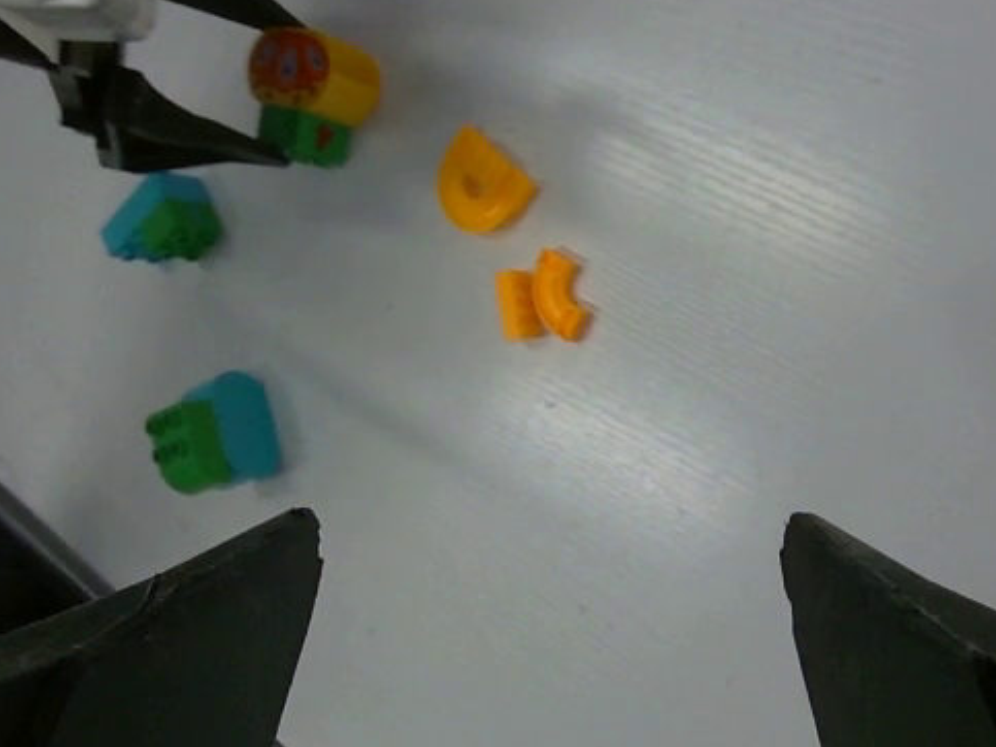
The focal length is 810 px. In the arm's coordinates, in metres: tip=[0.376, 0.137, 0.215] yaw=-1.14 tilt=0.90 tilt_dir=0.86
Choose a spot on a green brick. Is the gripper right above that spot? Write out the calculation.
Green brick: pixel (182, 432)
Going straight down, the gripper lands at: (803, 439)
Gap right in the picture ≈ -0.312 m
Gap up in the picture ≈ -0.004 m
Picture right, in the arm's axes = (cos(yaw), sin(yaw)) = (cos(-1.14), sin(-1.14)) = (0.418, -0.909)
Picture up, in the arm's axes = (-sin(yaw), cos(yaw)) = (0.909, 0.418)
Move = gap right × picture right + gap up × picture up = -0.312 × (0.418, -0.909) + (-0.004) × (0.909, 0.418) = (-0.134, 0.282) m
New position = tip + move = (0.376, 0.137) + (-0.134, 0.282) = (0.242, 0.419) m
Distance to move = √((-0.134)² + 0.282²) = 0.312 m
Lined up (within 0.02 m)? 0.312 ≥ 0.02, so no
